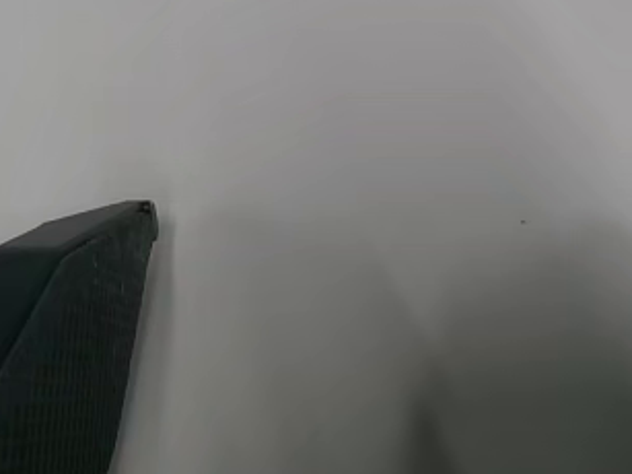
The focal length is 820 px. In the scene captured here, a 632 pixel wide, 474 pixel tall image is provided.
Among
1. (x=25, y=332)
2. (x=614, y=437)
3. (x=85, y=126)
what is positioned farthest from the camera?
(x=85, y=126)

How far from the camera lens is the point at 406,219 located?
0.11m

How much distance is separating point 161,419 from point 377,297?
29 millimetres

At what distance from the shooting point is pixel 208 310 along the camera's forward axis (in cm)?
10.0

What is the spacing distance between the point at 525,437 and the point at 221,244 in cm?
4.4

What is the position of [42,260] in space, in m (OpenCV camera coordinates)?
(-0.024, 0.002, 0.073)

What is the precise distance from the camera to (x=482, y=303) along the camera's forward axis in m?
0.10

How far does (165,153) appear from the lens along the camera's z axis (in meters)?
0.12

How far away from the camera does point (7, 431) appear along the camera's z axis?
0.06 metres

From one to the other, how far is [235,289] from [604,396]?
0.149 feet

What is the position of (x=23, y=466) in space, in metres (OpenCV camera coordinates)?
(-0.023, 0.018, 0.066)

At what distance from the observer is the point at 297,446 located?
91mm

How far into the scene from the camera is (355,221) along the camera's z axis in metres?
0.11

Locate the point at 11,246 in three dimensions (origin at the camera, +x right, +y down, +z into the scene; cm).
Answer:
(-2.8, 0.1, 7.6)

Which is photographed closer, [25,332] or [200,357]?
[25,332]

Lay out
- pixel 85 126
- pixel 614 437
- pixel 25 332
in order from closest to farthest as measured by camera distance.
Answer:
pixel 25 332, pixel 614 437, pixel 85 126

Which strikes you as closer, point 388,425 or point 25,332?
point 25,332

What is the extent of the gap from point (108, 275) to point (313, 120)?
47mm

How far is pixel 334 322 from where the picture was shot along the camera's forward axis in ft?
0.33

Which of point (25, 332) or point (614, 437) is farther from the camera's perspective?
point (614, 437)

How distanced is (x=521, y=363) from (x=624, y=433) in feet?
0.04

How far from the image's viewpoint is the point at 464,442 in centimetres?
9.1

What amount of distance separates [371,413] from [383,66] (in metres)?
0.06
